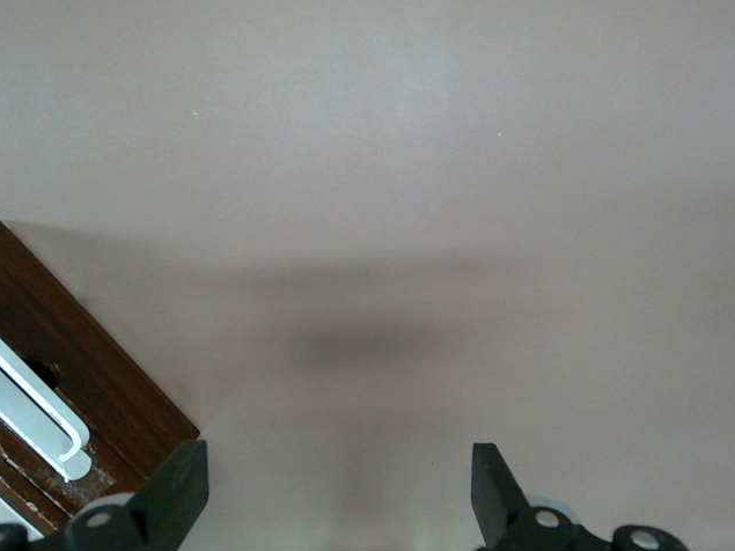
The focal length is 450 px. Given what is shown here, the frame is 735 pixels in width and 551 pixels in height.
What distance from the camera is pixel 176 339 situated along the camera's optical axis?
0.571 m

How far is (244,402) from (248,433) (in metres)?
0.047

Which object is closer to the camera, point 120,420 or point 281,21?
point 281,21

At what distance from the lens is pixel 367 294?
546 mm

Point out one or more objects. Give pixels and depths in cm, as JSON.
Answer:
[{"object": "white bar handle", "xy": [37, 404], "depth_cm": 40.7}]

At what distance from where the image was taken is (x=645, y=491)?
0.613 m

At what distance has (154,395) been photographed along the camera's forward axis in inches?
22.08

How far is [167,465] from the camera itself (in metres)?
0.142

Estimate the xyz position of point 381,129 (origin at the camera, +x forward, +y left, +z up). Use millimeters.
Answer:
(491, -15, 159)

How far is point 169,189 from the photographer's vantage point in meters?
0.514

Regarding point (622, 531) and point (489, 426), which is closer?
point (622, 531)

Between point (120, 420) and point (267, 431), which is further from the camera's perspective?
point (267, 431)

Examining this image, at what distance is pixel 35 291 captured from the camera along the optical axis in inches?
20.11

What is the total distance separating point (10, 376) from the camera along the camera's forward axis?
397mm

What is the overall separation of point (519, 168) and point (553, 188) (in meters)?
0.046

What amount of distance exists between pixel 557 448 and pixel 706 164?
1.282 ft

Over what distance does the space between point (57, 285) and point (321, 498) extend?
443 mm

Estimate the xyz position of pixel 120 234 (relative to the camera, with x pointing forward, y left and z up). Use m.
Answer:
(0.531, 0.292, 0.049)
